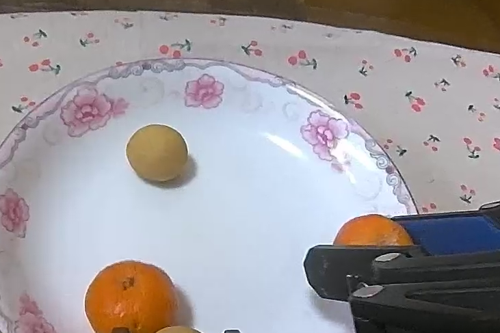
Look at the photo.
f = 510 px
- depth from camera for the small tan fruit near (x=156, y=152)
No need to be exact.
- 23 cm
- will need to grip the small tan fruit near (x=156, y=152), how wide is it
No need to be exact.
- 3 cm
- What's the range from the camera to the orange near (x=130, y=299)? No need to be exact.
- 17 cm
